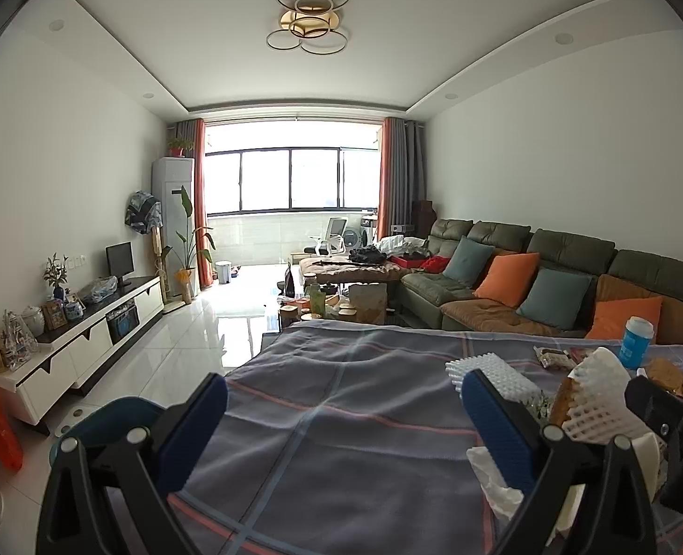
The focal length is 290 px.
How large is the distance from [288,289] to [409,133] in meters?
3.141

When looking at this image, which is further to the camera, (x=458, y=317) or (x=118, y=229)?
(x=118, y=229)

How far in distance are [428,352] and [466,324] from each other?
125.0 cm

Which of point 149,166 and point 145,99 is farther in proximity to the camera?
point 149,166

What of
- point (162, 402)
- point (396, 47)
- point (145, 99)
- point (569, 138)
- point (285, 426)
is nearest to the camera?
point (285, 426)

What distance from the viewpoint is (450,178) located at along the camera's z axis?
3.181m

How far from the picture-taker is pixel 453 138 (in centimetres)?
302.5

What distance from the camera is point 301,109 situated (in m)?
3.280

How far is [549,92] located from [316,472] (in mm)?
2668

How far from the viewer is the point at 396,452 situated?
20.8 centimetres

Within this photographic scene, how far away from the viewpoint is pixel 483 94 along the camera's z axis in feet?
7.628

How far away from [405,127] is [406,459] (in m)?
4.203

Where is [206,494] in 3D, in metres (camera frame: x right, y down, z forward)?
(-0.101, 0.158, 0.149)

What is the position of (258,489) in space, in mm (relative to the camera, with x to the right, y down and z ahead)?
(-63, 157, 165)

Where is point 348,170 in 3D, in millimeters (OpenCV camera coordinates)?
(121, -1828, 4683)

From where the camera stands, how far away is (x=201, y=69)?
77.23 inches

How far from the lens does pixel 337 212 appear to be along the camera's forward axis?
4.772m

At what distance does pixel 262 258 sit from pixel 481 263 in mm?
3530

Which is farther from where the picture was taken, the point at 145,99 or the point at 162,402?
the point at 145,99

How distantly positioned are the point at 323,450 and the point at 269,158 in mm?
4797

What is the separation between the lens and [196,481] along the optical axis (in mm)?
157

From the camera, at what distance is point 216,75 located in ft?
7.087

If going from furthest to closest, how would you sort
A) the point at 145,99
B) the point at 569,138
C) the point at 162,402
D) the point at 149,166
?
1. the point at 149,166
2. the point at 145,99
3. the point at 569,138
4. the point at 162,402
